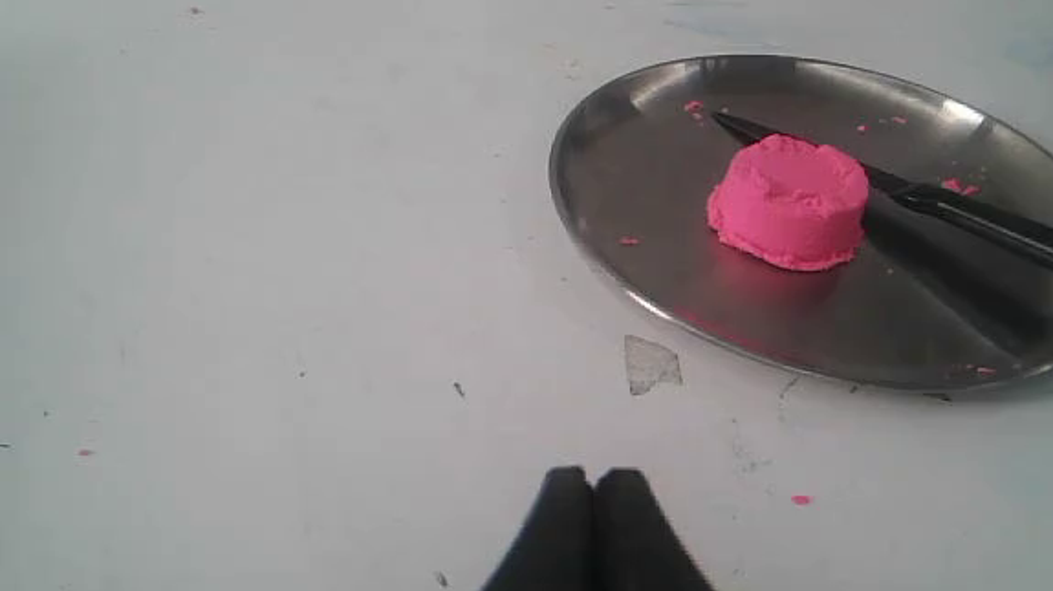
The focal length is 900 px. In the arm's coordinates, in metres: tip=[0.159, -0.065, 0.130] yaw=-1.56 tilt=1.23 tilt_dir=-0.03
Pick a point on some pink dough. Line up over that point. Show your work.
Pink dough: pixel (792, 204)
Spot straight below the gripper: below the image
Offset right in the image ≈ 0.093 m
Offset up in the image ≈ 0.231 m
Image right, in the arm's axes = (cos(yaw), sin(yaw)) = (cos(-1.56), sin(-1.56)) = (0.011, -1.000)
Image up, in the arm's axes = (-sin(yaw), cos(yaw)) = (1.000, 0.011)
Move = offset right × image right + offset up × image up = 0.093 × (0.011, -1.000) + 0.231 × (1.000, 0.011) = (0.232, -0.090) m
Target = tip + move = (0.159, -0.065) + (0.232, -0.090) = (0.391, -0.155) m
Distance to move = √(0.232² + (-0.090)²) = 0.249 m
Lined up before the move (within 0.02 m)? 0.249 ≥ 0.02, so no
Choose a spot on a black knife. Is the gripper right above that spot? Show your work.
Black knife: pixel (989, 229)
Spot straight below the gripper: below the image
Offset right in the image ≈ 0.184 m
Offset up in the image ≈ 0.243 m
Image right, in the arm's axes = (cos(yaw), sin(yaw)) = (cos(-1.56), sin(-1.56)) = (0.011, -1.000)
Image up, in the arm's axes = (-sin(yaw), cos(yaw)) = (1.000, 0.011)
Move = offset right × image right + offset up × image up = 0.184 × (0.011, -1.000) + 0.243 × (1.000, 0.011) = (0.245, -0.181) m
Target = tip + move = (0.159, -0.065) + (0.245, -0.181) = (0.404, -0.246) m
Distance to move = √(0.245² + (-0.181)²) = 0.305 m
Lined up (within 0.02 m)? 0.305 ≥ 0.02, so no
